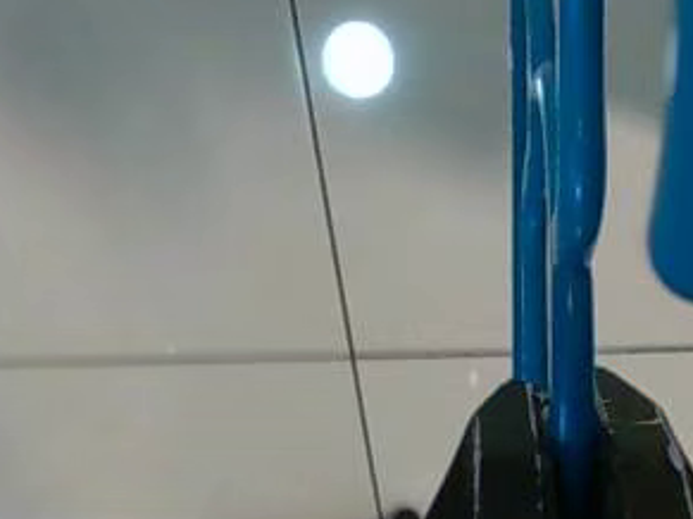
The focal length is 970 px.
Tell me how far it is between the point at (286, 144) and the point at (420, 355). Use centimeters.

They're about 19.6 centimeters apart.

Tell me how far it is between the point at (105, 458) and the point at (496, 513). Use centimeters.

They're about 87.9 centimeters apart.

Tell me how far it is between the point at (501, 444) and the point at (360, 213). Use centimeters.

They're about 66.5 centimeters apart.

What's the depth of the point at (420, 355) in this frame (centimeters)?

The point at (420, 355) sits about 77.9 centimeters away.

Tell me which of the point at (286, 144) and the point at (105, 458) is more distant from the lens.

The point at (105, 458) is farther.

